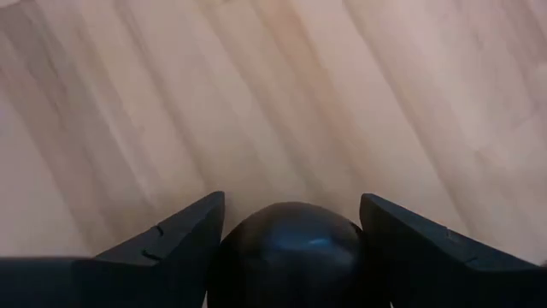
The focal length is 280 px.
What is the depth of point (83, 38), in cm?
10.5
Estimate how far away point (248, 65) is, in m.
0.114
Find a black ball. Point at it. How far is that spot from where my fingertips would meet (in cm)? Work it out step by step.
Where the fingertips would meet: pixel (298, 202), depth ≈ 10.9 cm
Black ball: pixel (291, 248), depth ≈ 7.7 cm
Ahead = object depth - fingertip depth = 7.7 - 10.9 = -3.2 cm
Right of the fingertips ≈ -0.5 cm
Down from the fingertips ≈ 0.7 cm
Distance = sqrt(ahead^2 + right^2 + down^2) = sqrt((-3.2)^2 + (-0.5)^2 + 0.7^2) = 3.3 cm
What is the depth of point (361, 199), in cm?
10.5
